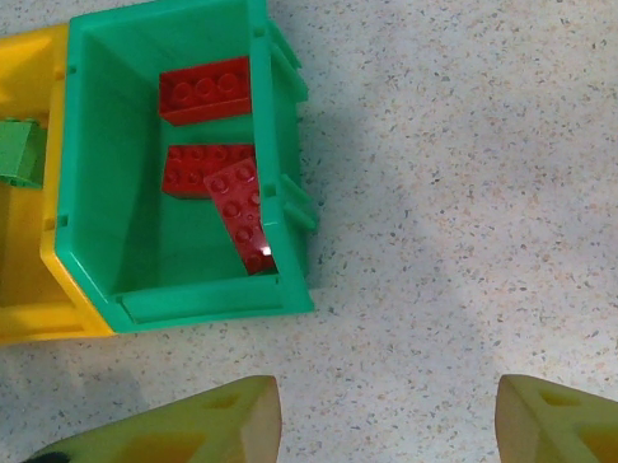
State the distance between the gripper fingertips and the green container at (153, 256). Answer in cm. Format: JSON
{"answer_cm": 26.6}
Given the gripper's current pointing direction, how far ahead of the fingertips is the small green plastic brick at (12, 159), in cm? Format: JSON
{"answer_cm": 24.0}
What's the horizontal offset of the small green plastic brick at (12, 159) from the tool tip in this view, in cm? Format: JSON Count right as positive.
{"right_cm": -24.6}
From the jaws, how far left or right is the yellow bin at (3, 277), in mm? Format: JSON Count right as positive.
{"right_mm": -264}
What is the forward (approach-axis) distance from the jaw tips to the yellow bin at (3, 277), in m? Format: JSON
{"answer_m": 0.218}
